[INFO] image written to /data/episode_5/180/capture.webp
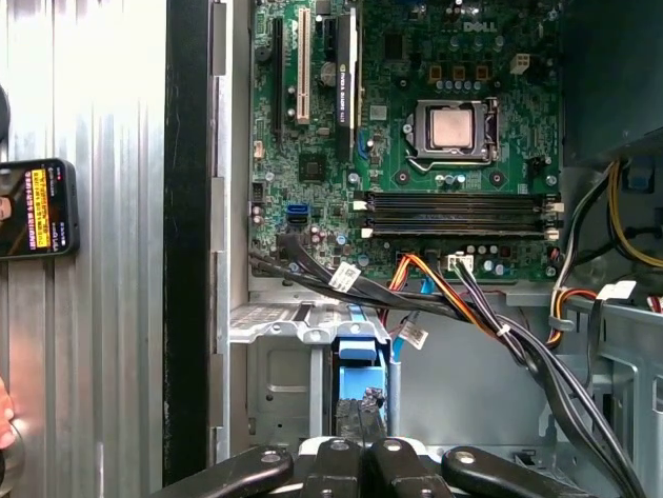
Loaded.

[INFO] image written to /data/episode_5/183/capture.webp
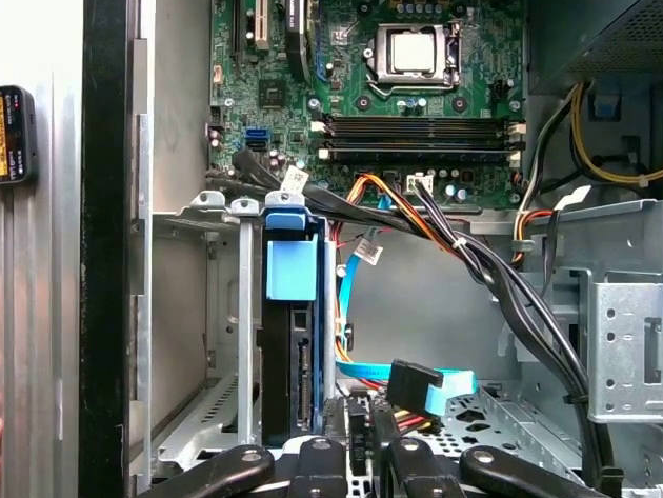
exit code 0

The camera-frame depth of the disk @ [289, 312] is 7.4 inches.
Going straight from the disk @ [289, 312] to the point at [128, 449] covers 3.4 inches.
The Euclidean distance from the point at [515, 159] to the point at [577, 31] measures 3.4 inches.
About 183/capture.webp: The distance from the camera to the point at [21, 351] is 13.5 inches.
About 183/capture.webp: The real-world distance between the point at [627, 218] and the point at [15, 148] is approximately 16.7 inches.
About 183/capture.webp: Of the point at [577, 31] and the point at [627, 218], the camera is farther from the point at [577, 31].
